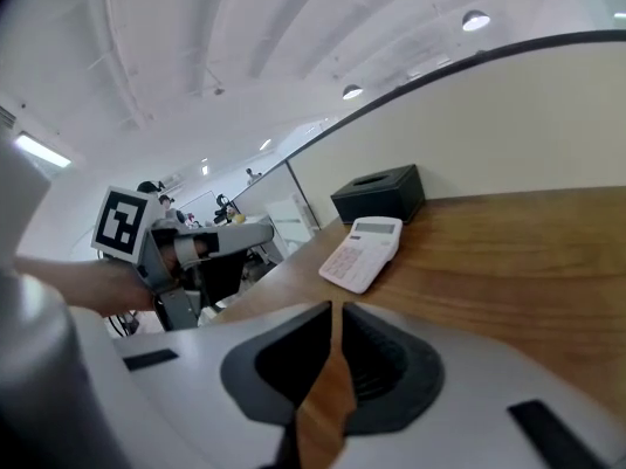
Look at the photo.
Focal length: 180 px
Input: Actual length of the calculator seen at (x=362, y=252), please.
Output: My estimate is 15.3 cm.
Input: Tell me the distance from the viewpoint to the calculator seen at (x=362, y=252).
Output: 30.5 cm.
